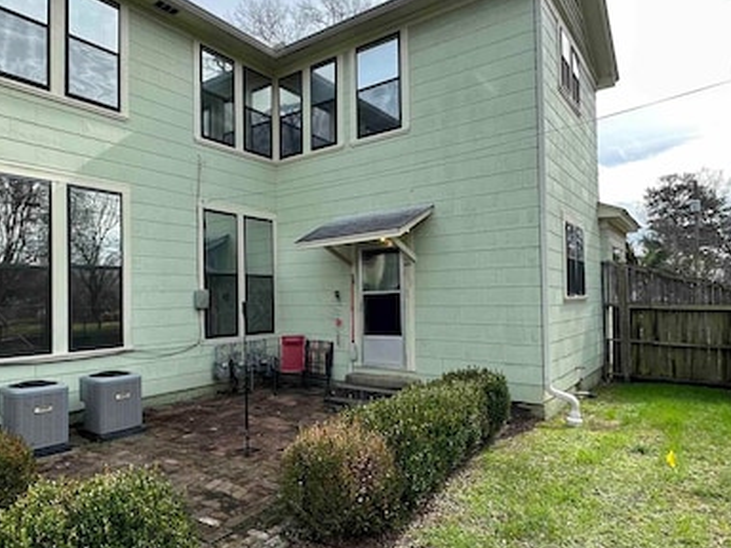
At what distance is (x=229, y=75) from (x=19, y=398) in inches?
256

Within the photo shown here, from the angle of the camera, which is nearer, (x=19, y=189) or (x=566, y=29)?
(x=19, y=189)

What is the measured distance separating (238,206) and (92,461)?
5.12 m

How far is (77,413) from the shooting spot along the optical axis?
6282mm

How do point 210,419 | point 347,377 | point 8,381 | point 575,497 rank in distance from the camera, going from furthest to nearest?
point 347,377
point 210,419
point 8,381
point 575,497

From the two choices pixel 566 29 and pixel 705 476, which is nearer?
pixel 705 476

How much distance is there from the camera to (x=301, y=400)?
8.13 m

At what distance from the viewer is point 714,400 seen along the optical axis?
8.73m

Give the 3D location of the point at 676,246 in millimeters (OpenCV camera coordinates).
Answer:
(17220, -1531, 32047)

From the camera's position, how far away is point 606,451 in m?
5.84

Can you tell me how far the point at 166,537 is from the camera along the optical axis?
94.1 inches

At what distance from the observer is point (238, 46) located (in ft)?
29.3

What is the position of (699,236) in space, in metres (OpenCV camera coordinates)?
(17.40, -1.95, 30.33)

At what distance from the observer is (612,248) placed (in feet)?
40.1

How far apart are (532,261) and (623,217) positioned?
5463mm

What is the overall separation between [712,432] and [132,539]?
22.4 feet

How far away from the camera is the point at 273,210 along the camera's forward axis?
9765 mm

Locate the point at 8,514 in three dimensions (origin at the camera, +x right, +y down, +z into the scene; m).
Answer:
(-1.71, 1.15, 2.21)

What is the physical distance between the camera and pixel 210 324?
840 centimetres

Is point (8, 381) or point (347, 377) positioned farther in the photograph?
point (347, 377)

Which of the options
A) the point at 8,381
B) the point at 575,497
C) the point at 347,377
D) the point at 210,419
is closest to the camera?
the point at 575,497

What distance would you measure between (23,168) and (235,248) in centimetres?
371

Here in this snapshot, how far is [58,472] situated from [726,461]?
6.69 m
